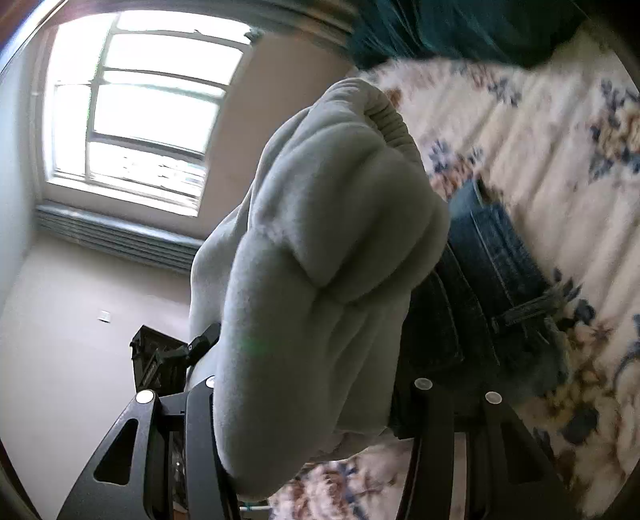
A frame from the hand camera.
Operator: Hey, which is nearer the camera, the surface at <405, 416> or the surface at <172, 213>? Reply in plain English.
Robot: Between the surface at <405, 416> and the surface at <172, 213>, the one that comes first in depth is the surface at <405, 416>.
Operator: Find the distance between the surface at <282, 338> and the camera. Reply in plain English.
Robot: From the viewpoint of this photo, the surface at <282, 338> is 5.4 centimetres away.
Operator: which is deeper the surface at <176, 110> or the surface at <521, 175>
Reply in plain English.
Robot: Between the surface at <176, 110> and the surface at <521, 175>, the more distant from the lens is the surface at <176, 110>.
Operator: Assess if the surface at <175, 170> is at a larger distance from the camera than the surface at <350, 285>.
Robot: yes
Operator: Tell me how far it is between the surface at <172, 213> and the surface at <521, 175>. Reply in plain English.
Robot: Straight-line distance, the surface at <172, 213> to the surface at <521, 175>: 174.9 centimetres.
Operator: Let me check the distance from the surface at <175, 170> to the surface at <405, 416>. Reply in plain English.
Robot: The surface at <175, 170> and the surface at <405, 416> are 170.4 centimetres apart.
